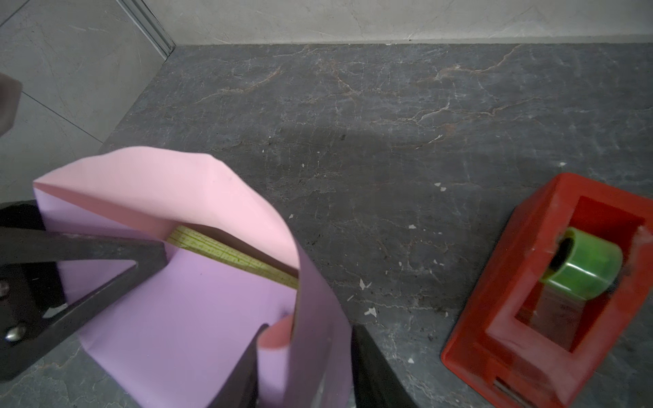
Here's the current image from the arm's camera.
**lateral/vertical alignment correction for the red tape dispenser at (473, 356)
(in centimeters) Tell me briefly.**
Move 10.6 centimetres right and 6.2 centimetres down.

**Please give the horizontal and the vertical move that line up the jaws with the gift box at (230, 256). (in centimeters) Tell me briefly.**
That's 4.5 centimetres left and 0.4 centimetres up.

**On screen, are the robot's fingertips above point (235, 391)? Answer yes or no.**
Yes.

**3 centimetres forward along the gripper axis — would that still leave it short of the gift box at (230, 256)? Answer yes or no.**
yes

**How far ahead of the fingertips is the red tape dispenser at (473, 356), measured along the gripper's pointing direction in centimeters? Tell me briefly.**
I'd say 2.8 centimetres.

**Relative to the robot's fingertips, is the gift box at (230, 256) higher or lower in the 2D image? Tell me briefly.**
In the 2D image, the gift box at (230, 256) appears higher than the robot's fingertips.

